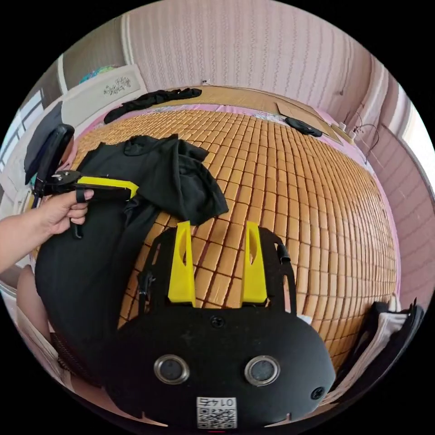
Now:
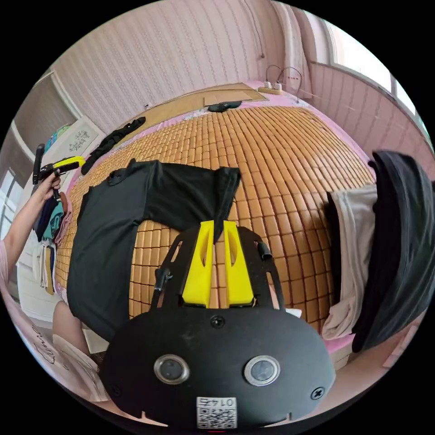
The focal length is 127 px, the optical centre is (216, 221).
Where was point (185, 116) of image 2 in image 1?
[255, 113]
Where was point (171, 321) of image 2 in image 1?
on the gripper
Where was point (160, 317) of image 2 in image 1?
on the gripper
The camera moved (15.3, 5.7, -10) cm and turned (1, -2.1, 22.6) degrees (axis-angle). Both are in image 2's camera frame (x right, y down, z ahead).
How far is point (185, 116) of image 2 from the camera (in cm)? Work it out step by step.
Same point in image 1: (255, 113)
Lens distortion: too large to triangulate
Depth by eye ~ 54.9 cm
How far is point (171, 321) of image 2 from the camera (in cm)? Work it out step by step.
Same point in image 1: it moves with the camera, so can't triangulate
Depth by eye ~ 4.3 cm
